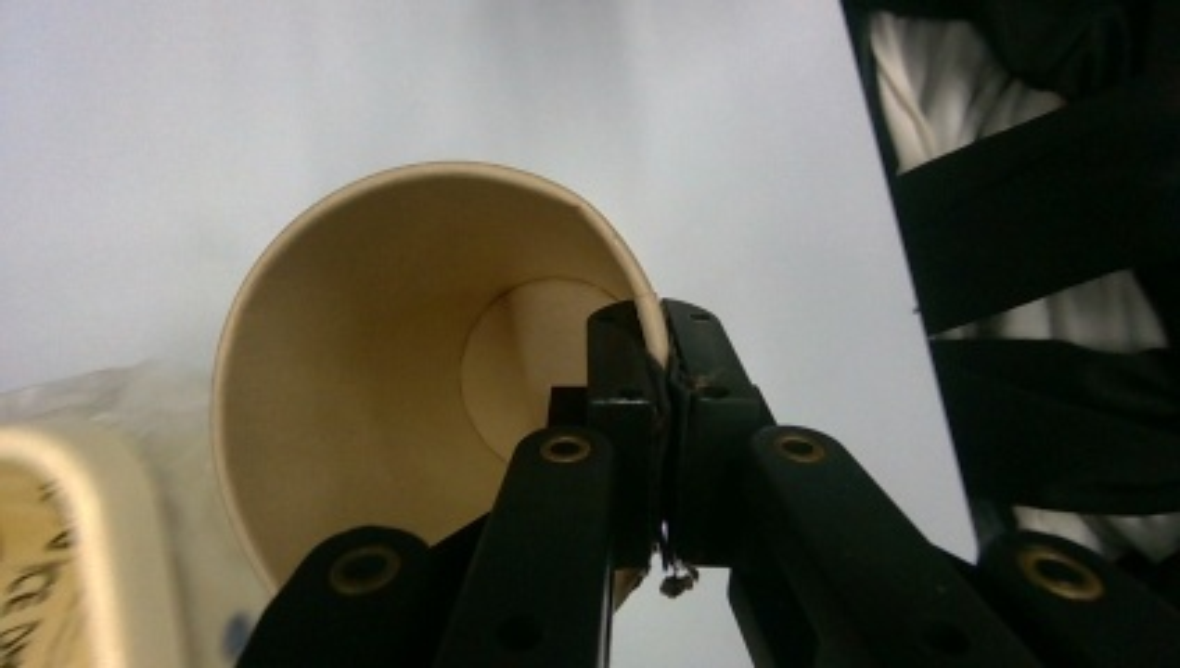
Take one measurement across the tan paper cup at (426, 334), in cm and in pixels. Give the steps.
Physical size: about 7.2 cm
Endpoints: (228, 507), (580, 200)
Size in pixels = sqrt((580 - 228)^2 + (507 - 200)^2) = 467 px
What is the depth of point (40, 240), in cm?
31.9
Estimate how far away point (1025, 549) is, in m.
0.059
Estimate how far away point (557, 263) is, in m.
0.160
